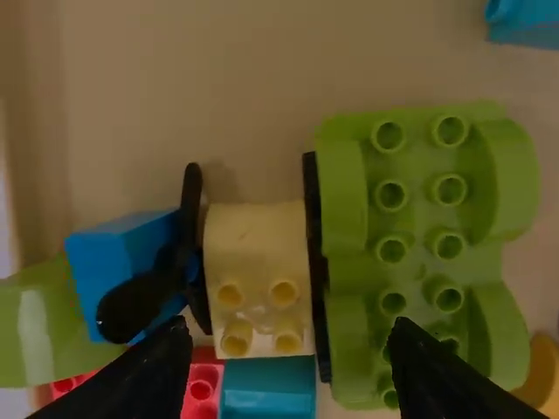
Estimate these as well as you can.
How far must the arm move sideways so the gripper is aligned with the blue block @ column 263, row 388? Left: 0.8 centimetres
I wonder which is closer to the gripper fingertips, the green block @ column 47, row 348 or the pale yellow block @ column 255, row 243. The pale yellow block
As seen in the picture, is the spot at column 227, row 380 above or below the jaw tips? Below
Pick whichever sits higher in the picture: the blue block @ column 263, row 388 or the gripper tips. The gripper tips
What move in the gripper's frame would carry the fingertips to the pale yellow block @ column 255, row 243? Left: 1.0 centimetres / up: 2.1 centimetres / forward: 1.5 centimetres
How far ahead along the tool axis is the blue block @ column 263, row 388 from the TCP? About 0.6 centimetres
